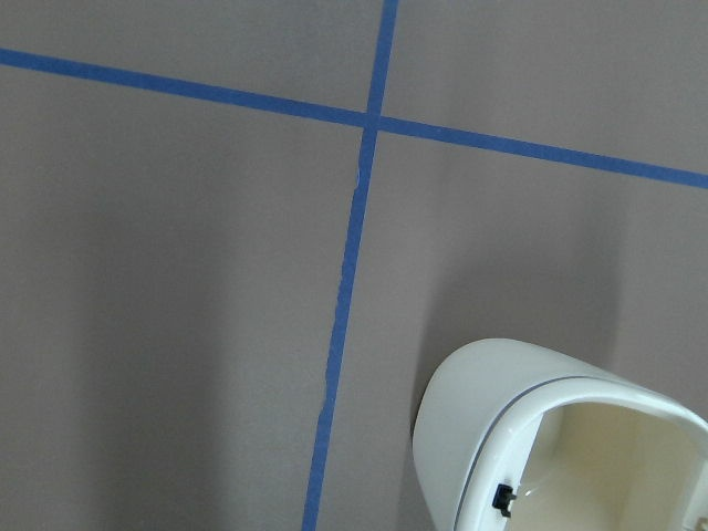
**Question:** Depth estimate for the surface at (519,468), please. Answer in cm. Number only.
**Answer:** 25.8

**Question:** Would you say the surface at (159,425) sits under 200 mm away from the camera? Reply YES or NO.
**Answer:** NO

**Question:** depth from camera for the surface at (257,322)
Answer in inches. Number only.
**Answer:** 13.9

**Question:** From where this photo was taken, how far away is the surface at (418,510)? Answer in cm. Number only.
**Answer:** 37.4

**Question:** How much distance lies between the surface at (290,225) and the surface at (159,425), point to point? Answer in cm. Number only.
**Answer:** 16.4

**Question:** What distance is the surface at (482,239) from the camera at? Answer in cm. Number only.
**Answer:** 36.6

